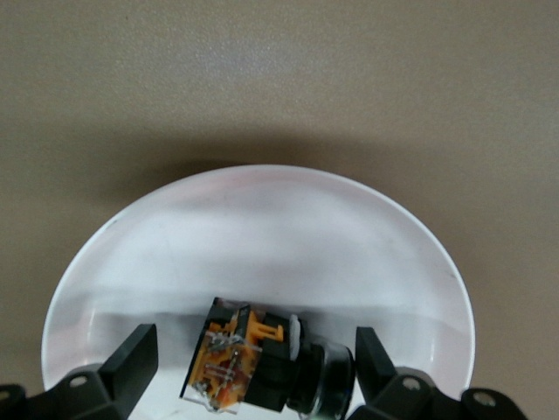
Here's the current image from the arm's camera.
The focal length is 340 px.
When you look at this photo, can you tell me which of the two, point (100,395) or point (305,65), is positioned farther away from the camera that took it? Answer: From the camera's viewpoint, the farther of point (100,395) and point (305,65) is point (305,65).
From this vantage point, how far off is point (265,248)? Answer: From the lens, point (265,248) is about 14.8 cm away.
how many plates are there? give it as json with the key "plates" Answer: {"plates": 1}
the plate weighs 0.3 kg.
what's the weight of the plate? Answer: the plate weighs 0.3 kg.
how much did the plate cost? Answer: can't tell from the photo
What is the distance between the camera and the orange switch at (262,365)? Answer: The orange switch at (262,365) sits 13.0 cm from the camera.
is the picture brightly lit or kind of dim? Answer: it's kind of dim, with soft shadows around the plate.
